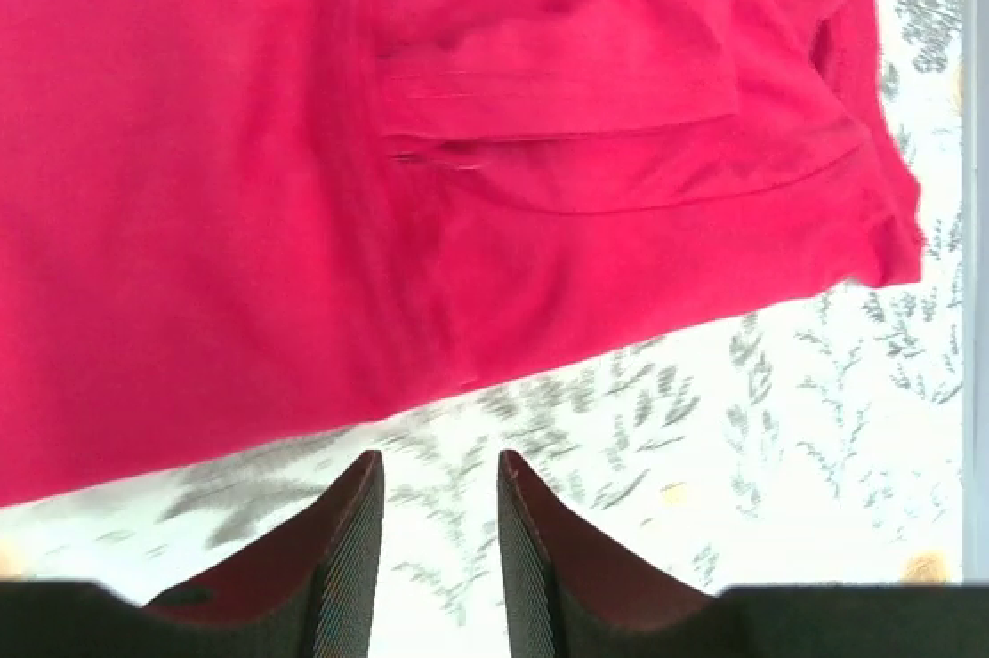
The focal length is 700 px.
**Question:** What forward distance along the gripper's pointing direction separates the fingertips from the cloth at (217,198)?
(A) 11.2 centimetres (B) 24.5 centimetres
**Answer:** (A) 11.2 centimetres

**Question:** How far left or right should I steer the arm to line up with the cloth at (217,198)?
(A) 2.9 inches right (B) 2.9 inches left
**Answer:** (B) 2.9 inches left

